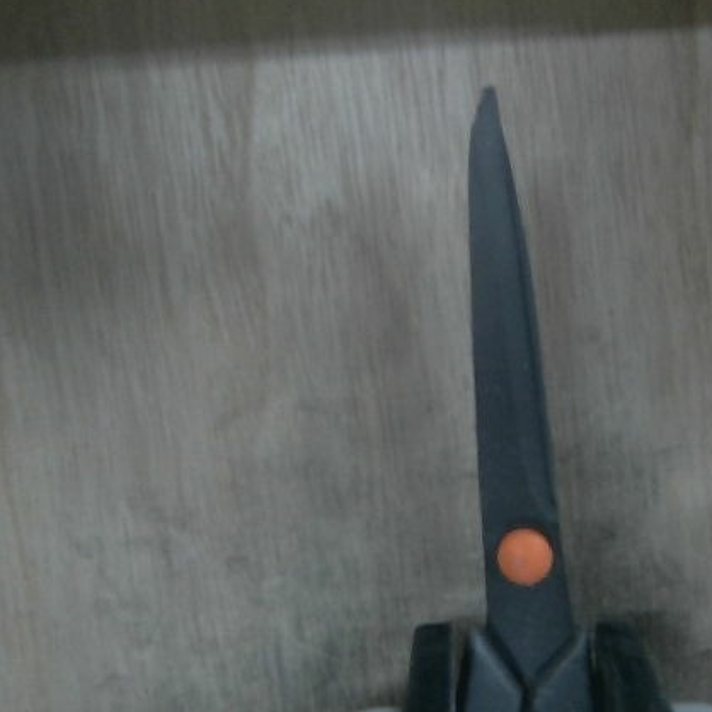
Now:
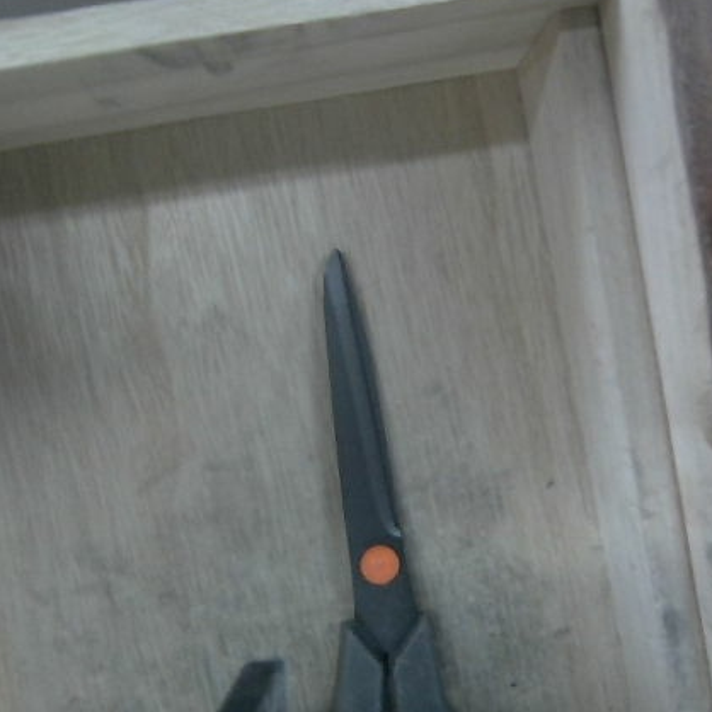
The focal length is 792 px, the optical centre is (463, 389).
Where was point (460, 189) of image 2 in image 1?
[656, 80]
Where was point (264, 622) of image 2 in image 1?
[351, 605]
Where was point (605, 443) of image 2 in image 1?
out of view
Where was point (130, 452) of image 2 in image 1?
[206, 377]
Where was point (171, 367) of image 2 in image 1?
[266, 274]
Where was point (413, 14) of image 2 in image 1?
out of view
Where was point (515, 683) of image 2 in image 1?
hidden
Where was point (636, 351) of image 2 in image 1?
out of view
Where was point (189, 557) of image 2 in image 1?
[268, 517]
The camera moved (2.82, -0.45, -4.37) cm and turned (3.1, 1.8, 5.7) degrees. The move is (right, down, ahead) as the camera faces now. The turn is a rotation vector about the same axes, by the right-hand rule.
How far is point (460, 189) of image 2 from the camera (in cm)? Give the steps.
Same point in image 1: (656, 80)
Lens distortion: small
Without the rotation = (656, 80) rotated by (-3.1, -1.8, -5.7) degrees = (598, 114)
Shift in x = 598 - 460 = 138 px
Pixels from centre = 598 - 463 = 135 px
Depth = (focal length * move right - pixels from centre * move ahead) / shift = (792 * 2.82 - 135 * (-4.37)) / 138 = (2233.44 - (-589.95)) / 138 = 2823.39 / 138 = 20.5 cm
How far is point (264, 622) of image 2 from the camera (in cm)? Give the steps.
Same point in image 1: (351, 605)
Lens distortion: small
Without the rotation = (351, 605) rotated by (-3.1, -1.8, -5.7) degrees = (348, 664)
Shift in x = 348 - 264 = 84 px
Pixels from centre = 348 - 463 = -115 px
Depth = (focal length * move right - pixels from centre * move ahead) / shift = (792 * 2.82 - (-115) * (-4.37)) / 84 = (2233.44 - 502.55) / 84 = 1730.89 / 84 = 20.6 cm
